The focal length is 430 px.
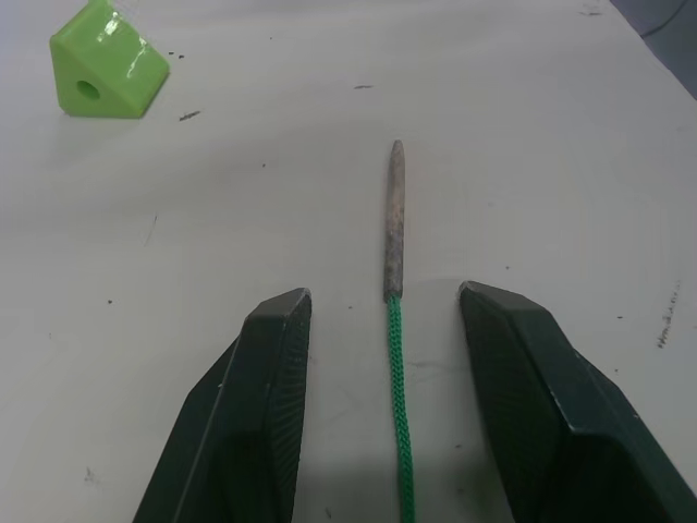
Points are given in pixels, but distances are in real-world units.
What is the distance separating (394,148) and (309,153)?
26 mm

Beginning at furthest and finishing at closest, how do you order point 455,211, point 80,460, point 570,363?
point 455,211 > point 80,460 > point 570,363

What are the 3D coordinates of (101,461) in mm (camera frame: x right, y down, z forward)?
(-51, 41, 87)

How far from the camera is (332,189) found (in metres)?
0.122

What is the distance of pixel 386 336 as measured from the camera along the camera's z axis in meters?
0.097

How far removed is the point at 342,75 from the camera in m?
0.153

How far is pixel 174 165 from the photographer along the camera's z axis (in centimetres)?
13.5

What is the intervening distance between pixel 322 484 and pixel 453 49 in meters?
0.149

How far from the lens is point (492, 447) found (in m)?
0.080

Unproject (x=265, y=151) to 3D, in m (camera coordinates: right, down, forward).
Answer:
(-0.026, -0.034, 0.134)

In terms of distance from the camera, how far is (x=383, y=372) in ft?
0.302

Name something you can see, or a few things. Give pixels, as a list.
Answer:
- cord [398, 404]

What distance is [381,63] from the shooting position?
0.155 metres

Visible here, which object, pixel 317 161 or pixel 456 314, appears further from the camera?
pixel 317 161

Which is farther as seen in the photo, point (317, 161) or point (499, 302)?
point (317, 161)

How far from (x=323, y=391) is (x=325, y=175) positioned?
63 mm

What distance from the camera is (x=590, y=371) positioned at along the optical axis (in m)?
0.065

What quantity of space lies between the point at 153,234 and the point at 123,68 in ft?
0.228
